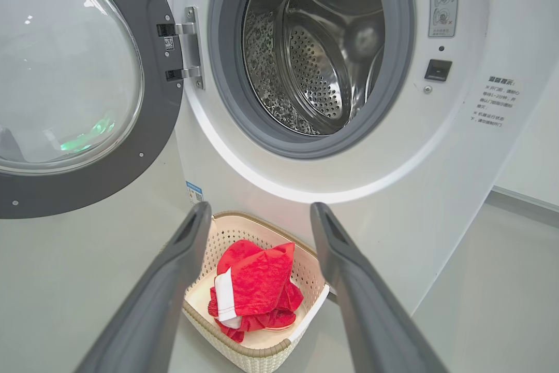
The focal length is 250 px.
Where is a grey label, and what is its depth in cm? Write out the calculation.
Position in the image: (442, 18)
Edges: (430, 17), (456, 19)
Size in pixels = √((456 - 430)² + (19 - 17)²) = 26 px
True size ≈ 2.4 cm
Depth = focal length · true size / size in pixels = 250 · 2.4 / 26 = 23.1 cm
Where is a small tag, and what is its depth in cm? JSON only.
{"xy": [168, 43], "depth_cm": 42.1}
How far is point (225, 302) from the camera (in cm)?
42.3
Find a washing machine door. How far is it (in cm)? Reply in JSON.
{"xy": [49, 192], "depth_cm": 38.2}
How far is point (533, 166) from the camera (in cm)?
67.5
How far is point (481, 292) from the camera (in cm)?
55.2
